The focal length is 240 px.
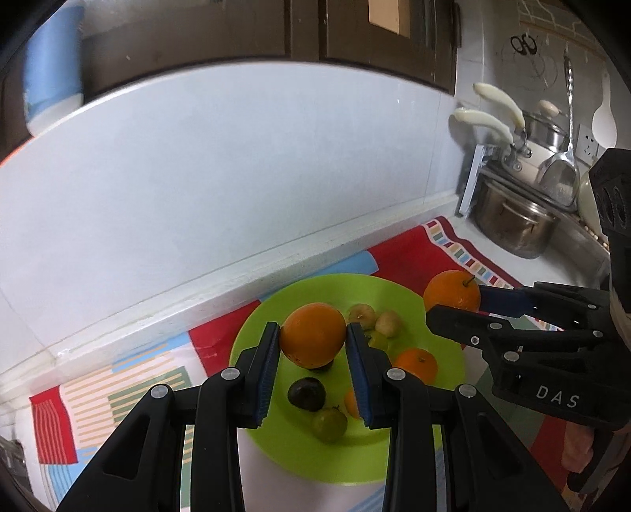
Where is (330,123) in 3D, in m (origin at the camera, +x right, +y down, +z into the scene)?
(0.017, -0.140, 0.206)

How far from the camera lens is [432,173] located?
34.9cm

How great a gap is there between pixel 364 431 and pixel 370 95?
32.1cm

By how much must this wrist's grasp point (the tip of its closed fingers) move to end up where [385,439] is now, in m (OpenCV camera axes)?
(0.058, 0.102, 0.020)

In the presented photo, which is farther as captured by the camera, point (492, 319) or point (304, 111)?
point (304, 111)

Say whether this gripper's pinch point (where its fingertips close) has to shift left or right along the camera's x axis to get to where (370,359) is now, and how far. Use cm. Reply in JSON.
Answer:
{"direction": "right", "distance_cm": 2.2}

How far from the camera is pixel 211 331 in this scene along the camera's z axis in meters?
0.227

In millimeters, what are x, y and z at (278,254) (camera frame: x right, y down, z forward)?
(-37, -14, 261)

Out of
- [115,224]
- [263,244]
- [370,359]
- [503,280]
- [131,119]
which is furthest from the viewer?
[503,280]

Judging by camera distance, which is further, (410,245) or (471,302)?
(410,245)

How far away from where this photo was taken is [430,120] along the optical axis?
277 millimetres

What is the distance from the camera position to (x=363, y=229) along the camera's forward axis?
31.1 centimetres

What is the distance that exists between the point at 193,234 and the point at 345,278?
171 millimetres

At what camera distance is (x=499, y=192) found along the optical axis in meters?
0.323

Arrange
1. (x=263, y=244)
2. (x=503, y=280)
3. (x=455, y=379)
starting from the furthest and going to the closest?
(x=503, y=280) > (x=263, y=244) > (x=455, y=379)

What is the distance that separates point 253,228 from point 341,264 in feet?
0.400

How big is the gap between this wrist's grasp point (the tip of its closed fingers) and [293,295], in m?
0.130

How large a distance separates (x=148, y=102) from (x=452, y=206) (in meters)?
0.502

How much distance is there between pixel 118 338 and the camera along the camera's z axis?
0.180 metres

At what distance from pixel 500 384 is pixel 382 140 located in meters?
0.272

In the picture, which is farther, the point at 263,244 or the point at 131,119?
the point at 263,244

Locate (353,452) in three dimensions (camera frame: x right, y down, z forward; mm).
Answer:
(31, 141, 142)

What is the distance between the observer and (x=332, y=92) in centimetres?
18.5

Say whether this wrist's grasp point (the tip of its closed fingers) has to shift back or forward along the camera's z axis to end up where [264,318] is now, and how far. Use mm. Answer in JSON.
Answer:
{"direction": "forward", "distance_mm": 105}

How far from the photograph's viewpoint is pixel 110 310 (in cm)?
17.5

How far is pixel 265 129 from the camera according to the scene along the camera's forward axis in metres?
0.177

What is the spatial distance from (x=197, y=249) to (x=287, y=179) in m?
0.106
